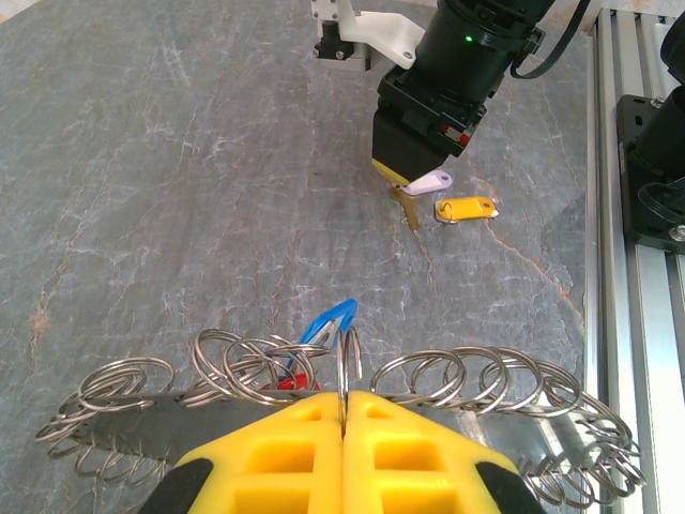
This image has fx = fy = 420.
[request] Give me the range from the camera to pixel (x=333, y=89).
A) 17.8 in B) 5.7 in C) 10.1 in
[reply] A
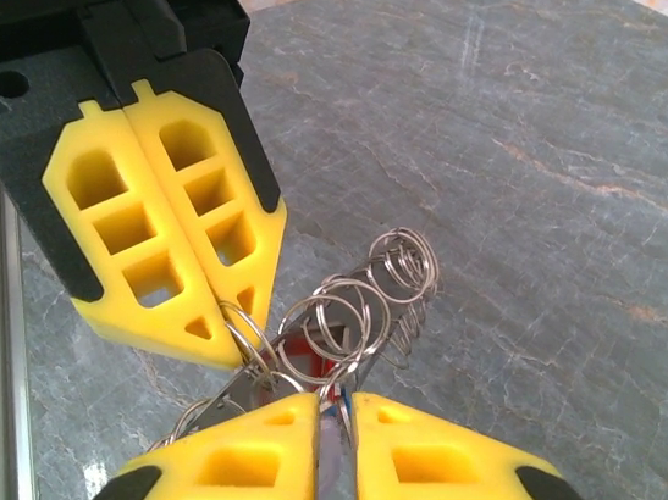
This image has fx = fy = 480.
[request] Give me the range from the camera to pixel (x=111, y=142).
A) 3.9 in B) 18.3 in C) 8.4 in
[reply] A
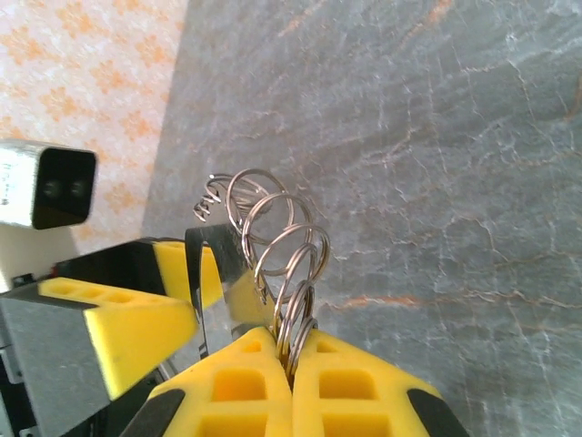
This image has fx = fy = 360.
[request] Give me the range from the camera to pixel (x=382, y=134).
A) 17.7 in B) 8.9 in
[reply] B
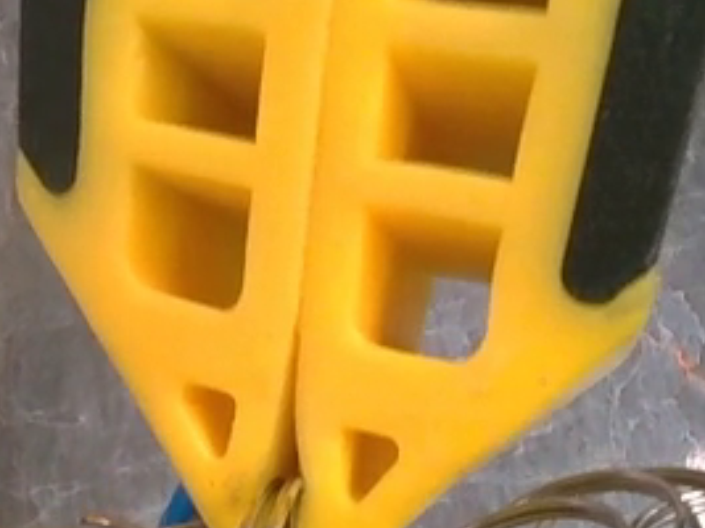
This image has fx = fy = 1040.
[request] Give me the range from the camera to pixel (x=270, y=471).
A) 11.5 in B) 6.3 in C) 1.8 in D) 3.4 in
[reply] D
